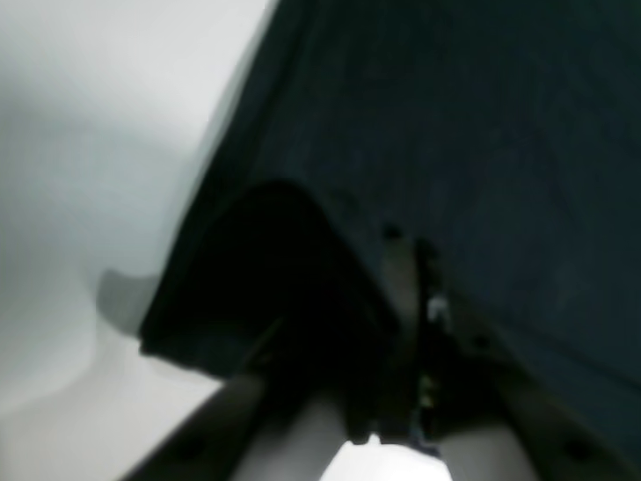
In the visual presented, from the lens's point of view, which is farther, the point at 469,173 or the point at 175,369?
the point at 469,173

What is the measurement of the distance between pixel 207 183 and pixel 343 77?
0.074 metres

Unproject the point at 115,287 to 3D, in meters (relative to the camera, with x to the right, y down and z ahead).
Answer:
(-0.066, 0.016, 0.167)

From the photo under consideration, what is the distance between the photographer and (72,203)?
0.558 ft

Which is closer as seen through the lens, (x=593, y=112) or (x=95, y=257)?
(x=95, y=257)

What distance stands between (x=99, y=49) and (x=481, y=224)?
0.535 feet

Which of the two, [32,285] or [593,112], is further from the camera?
[593,112]

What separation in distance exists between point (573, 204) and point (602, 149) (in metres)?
0.040

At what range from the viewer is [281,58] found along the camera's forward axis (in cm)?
20.0

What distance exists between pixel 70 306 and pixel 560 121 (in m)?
0.230

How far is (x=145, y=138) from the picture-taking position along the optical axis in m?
0.181

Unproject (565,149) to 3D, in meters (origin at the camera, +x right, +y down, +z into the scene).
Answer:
(0.126, -0.047, 0.234)

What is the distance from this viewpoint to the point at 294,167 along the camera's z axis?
0.633 feet

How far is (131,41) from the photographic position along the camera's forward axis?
7.38 inches

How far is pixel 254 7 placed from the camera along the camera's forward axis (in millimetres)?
202

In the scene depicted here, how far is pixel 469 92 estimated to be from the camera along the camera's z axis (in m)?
0.223

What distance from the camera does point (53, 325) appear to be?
16.1 cm

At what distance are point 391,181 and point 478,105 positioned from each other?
0.063 meters

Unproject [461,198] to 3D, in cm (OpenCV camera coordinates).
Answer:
(6.4, -1.9, 21.1)

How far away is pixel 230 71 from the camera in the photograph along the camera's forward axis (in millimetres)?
194

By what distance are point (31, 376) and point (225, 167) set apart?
9.1 centimetres
